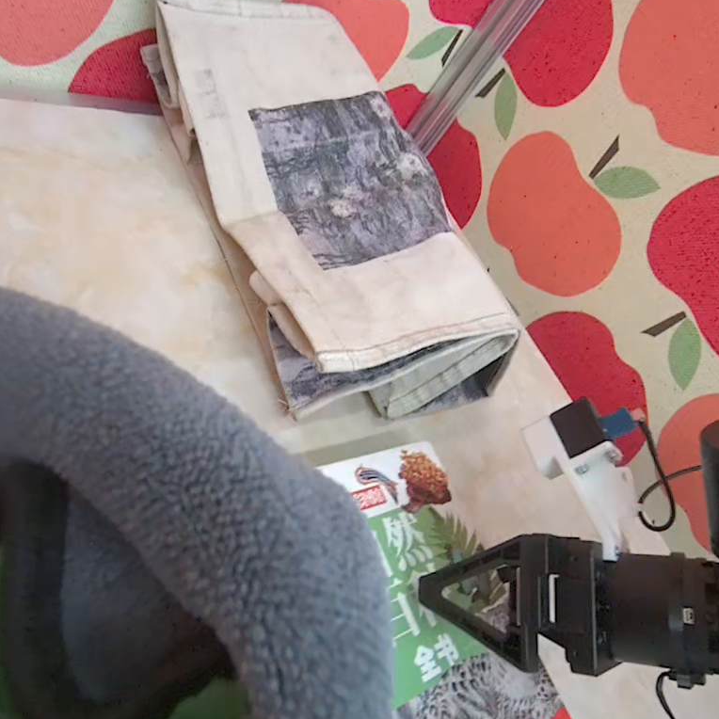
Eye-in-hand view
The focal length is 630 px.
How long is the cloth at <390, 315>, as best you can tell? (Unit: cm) 36.3
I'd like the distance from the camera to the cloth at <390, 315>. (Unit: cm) 45.0
